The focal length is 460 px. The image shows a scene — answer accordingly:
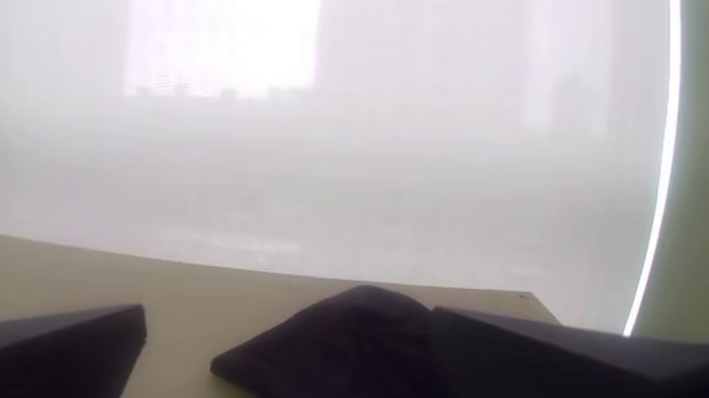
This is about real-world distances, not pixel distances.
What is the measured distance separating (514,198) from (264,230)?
1.245ft

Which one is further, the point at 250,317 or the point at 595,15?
the point at 595,15

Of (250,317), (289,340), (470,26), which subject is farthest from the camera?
(470,26)

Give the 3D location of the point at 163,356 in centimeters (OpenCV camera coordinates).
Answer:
(-15.3, 13.0, 33.8)

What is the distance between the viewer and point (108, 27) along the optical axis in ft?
1.989

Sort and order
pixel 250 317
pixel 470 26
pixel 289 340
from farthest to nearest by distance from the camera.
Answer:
pixel 470 26 → pixel 250 317 → pixel 289 340

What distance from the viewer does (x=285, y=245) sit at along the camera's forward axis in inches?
26.55

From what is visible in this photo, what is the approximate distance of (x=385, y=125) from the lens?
64.8 cm

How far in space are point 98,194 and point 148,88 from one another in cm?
19.1

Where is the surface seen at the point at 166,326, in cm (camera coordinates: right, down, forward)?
(-17.1, 11.8, 38.8)

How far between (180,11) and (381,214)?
42.2 centimetres

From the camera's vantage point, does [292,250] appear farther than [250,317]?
Yes

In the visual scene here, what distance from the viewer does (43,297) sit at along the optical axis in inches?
15.24

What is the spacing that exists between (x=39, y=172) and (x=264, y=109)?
40.6cm

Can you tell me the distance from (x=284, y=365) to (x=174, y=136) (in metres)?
0.445

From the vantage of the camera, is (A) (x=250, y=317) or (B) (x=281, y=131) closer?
(A) (x=250, y=317)

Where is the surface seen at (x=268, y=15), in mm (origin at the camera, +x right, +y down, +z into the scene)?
(-117, -262, 613)

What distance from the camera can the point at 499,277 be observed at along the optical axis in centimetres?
69.9

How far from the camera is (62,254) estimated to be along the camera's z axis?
1.645ft

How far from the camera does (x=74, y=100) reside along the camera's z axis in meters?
0.625

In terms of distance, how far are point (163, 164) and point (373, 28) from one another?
1.205 ft

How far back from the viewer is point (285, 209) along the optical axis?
0.665 m

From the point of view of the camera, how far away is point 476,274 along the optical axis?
2.282 ft
